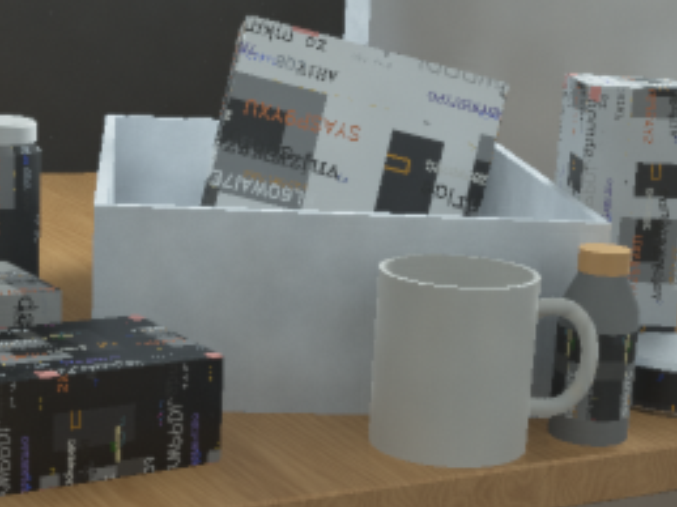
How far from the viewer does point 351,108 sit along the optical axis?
1246 mm

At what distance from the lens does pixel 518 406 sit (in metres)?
0.92

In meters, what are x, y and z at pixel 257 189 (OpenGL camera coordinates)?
(-0.058, 0.046, -1.235)

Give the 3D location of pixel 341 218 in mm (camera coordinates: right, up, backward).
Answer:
(2, 20, -975)

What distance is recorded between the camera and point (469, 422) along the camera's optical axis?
908 mm

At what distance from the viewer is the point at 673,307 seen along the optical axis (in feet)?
3.60

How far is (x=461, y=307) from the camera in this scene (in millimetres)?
894

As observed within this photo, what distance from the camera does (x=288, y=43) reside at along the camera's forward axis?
1.24m

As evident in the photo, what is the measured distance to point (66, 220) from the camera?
154.1 cm

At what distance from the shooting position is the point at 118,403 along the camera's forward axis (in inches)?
33.77

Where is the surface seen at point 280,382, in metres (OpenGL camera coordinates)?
(-0.034, -0.076, -0.991)

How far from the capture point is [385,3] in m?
1.93
